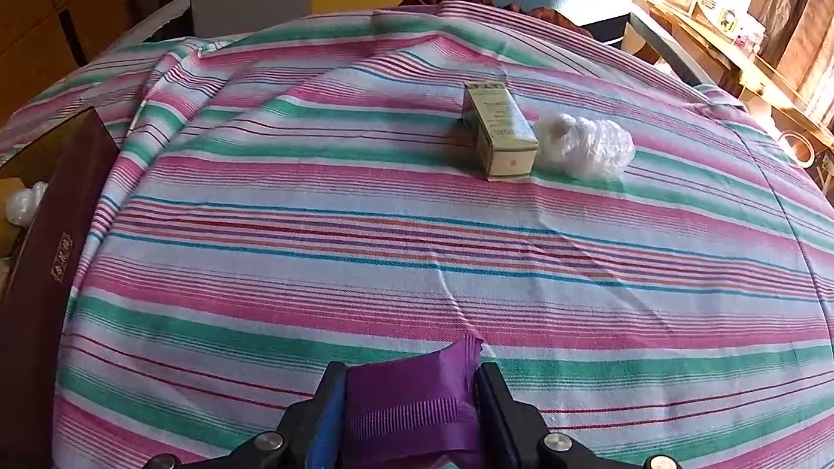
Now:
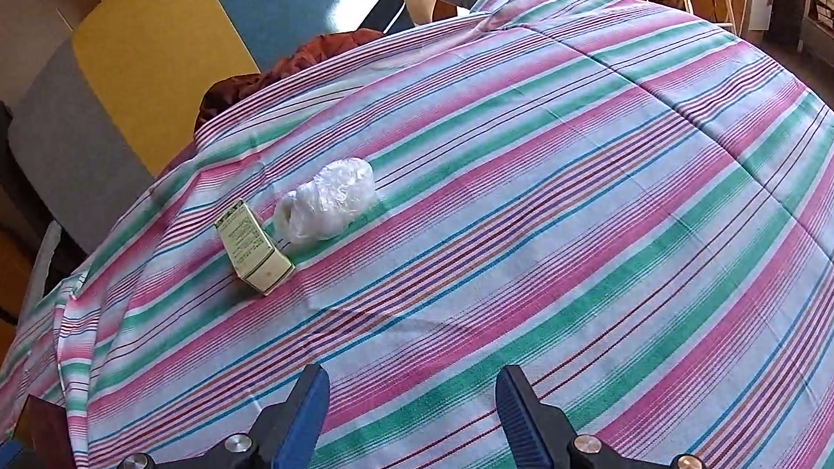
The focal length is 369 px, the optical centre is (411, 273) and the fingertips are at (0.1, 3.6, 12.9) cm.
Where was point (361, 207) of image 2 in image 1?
[611, 174]
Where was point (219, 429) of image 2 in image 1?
[368, 278]
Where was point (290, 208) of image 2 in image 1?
[565, 128]
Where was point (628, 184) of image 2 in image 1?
[776, 303]
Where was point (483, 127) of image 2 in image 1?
[701, 186]
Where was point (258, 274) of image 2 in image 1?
[506, 157]
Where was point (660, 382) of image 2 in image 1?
[756, 449]
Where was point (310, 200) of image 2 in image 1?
[590, 135]
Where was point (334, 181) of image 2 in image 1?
[612, 137]
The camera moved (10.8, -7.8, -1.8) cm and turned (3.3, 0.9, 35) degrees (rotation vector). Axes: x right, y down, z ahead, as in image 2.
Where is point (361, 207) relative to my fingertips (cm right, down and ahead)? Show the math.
In image 1: (611, 174)
Lens distortion: too large to triangulate
Estimated depth ≈ 24.5 cm
Right of the camera = (x − centre x) × depth / focal length = (361 − 411) × 24.5 / 369 = -3.3 cm
Down from the camera = (y − centre y) × depth / focal length = (207 − 273) × 24.5 / 369 = -4.4 cm
Offset = (right, down, depth) − fingertips = (-3.3, -4.4, 24.5) − (0.1, 3.6, 12.9) = (-3.4, -8.0, 11.6) cm
Would the fingertips close on that exact spot? no
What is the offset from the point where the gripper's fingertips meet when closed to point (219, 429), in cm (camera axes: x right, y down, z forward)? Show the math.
In image 1: (368, 278)
Lens distortion: too large to triangulate
Estimated depth ≈ 20.0 cm
Right of the camera ≈ -12.5 cm
Down from the camera ≈ 10.1 cm
Offset = (right, down, depth) − fingertips = (-12.5, 10.1, 20.0) − (0.1, 3.6, 12.9) = (-12.6, 6.5, 7.1) cm
Would the fingertips close on that exact spot? no
